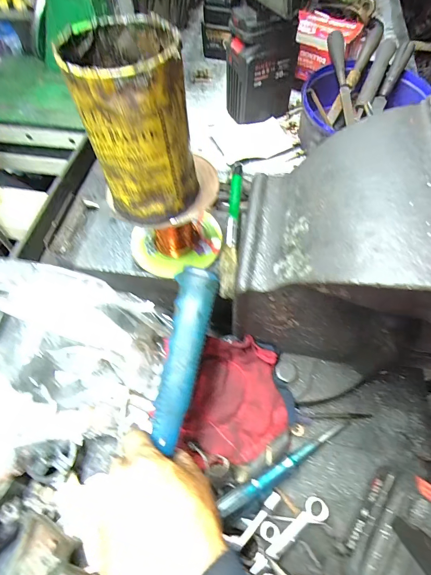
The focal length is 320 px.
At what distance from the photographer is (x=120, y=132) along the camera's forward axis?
198mm

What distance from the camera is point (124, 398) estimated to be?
39.3 cm

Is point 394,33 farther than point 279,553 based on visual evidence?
Yes

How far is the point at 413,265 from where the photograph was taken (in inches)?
8.03

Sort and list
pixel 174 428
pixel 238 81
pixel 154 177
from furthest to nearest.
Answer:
1. pixel 238 81
2. pixel 174 428
3. pixel 154 177

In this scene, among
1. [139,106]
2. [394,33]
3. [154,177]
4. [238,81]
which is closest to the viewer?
[139,106]

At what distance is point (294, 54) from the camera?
0.613 meters

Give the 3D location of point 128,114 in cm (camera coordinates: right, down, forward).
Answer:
(-5.1, -10.2, 18.9)

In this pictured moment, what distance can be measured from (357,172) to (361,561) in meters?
0.344

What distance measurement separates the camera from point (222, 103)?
0.657 m

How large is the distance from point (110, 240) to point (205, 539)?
0.285 meters

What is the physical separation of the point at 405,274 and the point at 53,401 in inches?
15.92

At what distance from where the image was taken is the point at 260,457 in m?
0.356

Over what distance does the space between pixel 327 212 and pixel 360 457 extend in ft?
0.965

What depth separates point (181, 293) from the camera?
295 millimetres

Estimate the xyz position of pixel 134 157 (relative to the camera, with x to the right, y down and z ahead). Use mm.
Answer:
(-54, -87, 213)

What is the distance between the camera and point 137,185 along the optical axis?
0.234 metres

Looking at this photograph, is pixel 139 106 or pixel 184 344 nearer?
pixel 139 106

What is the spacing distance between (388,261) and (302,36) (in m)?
0.666

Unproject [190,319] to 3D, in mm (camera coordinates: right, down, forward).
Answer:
(-23, 29, 295)

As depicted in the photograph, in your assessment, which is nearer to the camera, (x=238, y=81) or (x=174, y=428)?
(x=174, y=428)

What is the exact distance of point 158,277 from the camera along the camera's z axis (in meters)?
0.330

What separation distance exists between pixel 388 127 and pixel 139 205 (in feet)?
0.710
